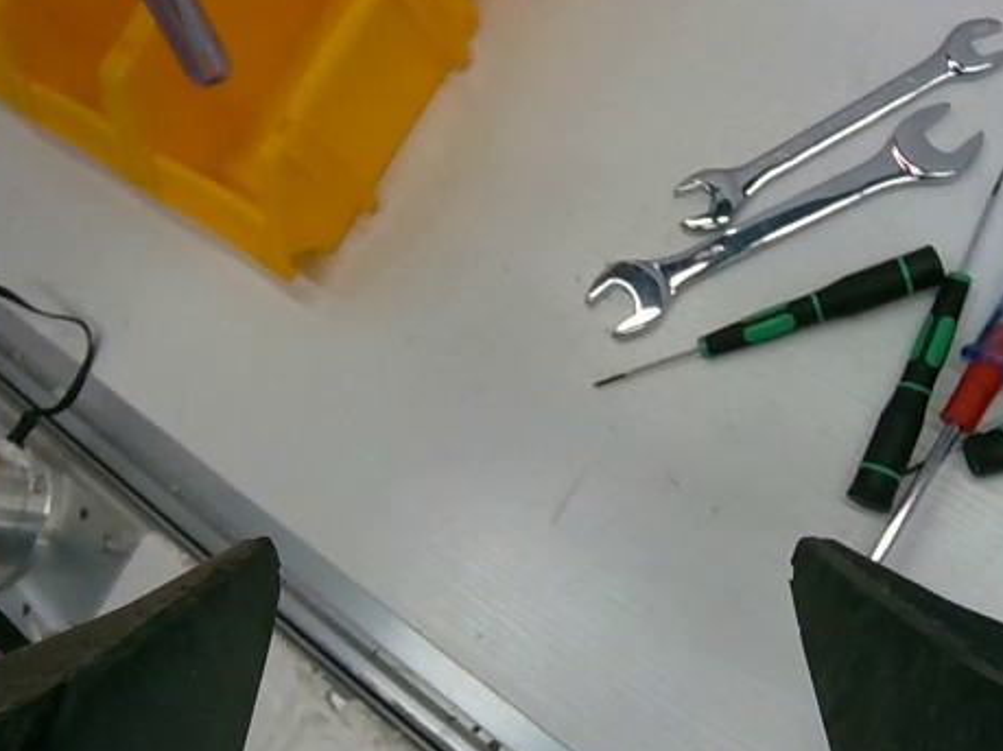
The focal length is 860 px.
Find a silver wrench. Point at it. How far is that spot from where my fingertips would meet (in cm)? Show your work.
Where the fingertips would meet: at (530, 567), depth ≈ 14.9 cm
Silver wrench: at (956, 60), depth ≈ 35.2 cm
Forward = object depth - fingertip depth = 35.2 - 14.9 = 20.3 cm
Right of the fingertips ≈ 17.3 cm
Down from the fingertips ≈ -17.7 cm
Total distance = √(forward² + right² + down²) = √(20.3² + 17.3² + (-17.7)²) = 32.0 cm
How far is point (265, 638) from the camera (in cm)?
14.3
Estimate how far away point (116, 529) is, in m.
0.44
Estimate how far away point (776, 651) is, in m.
0.33
